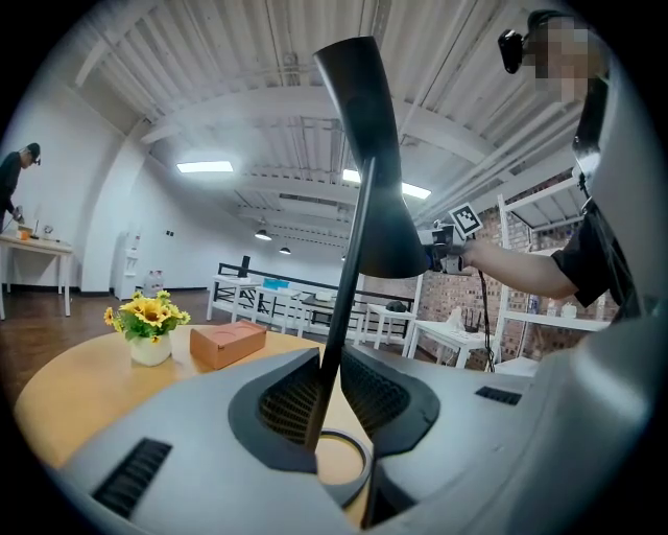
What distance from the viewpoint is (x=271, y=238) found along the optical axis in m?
4.844

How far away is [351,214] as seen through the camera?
3.809 metres

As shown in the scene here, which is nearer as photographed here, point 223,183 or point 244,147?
point 244,147

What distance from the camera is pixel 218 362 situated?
1.105 feet

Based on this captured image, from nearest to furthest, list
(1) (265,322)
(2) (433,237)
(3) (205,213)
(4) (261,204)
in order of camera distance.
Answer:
(2) (433,237) → (1) (265,322) → (3) (205,213) → (4) (261,204)

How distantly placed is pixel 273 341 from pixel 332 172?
286.9cm

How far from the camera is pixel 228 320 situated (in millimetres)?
2455

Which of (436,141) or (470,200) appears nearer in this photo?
(436,141)

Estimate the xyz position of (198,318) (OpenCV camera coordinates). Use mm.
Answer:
(-2284, 887, 2099)

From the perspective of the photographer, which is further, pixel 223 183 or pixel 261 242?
pixel 261 242

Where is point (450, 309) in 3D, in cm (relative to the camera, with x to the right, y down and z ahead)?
(193.7, 73.8, 223.3)

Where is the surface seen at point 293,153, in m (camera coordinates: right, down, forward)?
(-0.670, -1.865, 2.239)

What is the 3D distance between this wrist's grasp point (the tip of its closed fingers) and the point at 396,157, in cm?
15.7

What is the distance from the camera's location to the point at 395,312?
7.566 feet

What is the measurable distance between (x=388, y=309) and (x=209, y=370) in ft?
8.433

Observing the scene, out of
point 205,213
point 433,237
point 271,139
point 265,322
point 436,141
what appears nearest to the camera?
point 433,237

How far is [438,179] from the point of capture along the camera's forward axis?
7.143ft

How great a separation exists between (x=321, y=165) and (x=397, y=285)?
11.608ft

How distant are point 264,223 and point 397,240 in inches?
206.66

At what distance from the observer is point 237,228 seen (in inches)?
195.79

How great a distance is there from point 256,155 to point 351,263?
3.280 m

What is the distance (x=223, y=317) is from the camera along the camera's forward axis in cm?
254.1

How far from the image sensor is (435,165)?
191.3cm

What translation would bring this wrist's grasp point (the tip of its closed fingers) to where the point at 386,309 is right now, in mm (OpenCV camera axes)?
(872, 690, 2413)

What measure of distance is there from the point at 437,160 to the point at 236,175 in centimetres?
392.6

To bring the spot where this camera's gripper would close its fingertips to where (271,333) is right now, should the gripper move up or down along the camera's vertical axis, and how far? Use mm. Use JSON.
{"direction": "down", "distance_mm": 285}

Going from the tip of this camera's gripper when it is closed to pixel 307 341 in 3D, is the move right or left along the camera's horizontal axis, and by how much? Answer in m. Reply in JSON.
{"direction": "left", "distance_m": 0.142}
